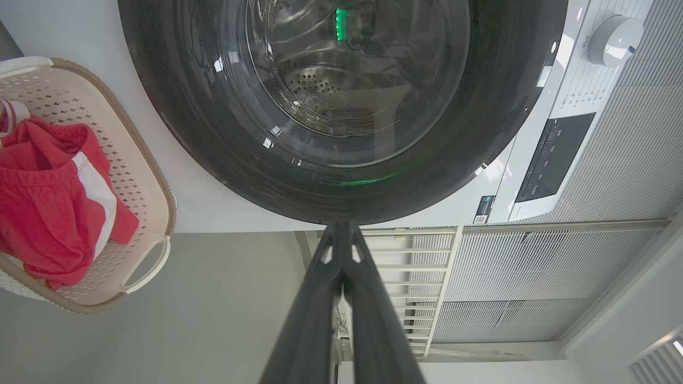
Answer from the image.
Question: please estimate depth for the spot at (85, 14)
Answer: 11.8 inches

Question: How distant is the spot at (71, 41) from the spot at (252, 41)?
Answer: 9.3 inches

Question: Can you estimate how far the spot at (160, 80) is from the spot at (220, 191)?
Answer: 7.4 inches

